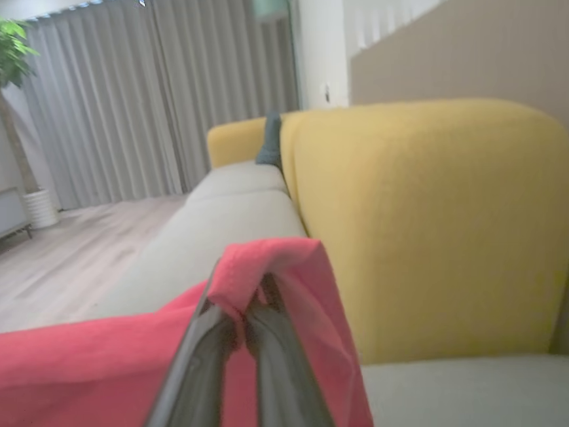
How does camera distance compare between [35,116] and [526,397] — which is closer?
[526,397]

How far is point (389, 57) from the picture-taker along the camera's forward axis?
1192 mm

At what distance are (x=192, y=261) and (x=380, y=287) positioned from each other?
52.9 cm

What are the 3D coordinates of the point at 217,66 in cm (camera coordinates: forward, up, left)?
(349.2, 156.9, 72.8)

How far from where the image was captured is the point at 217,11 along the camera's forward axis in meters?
3.363

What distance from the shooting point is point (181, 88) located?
3.512m

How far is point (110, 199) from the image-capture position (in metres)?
3.733

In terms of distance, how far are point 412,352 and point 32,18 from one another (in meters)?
4.514

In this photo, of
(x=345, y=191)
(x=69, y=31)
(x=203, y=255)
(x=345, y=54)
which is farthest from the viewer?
(x=69, y=31)

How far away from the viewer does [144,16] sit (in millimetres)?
3288

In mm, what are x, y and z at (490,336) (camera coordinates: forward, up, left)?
(529, -192, -319)

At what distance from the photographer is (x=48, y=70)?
331.0cm

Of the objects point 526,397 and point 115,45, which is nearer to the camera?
point 526,397

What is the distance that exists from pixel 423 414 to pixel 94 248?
2.408m

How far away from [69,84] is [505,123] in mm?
4171

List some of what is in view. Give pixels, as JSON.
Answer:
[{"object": "garment", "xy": [16, 378]}]

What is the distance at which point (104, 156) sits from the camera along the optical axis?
3608mm

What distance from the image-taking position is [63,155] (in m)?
3.562
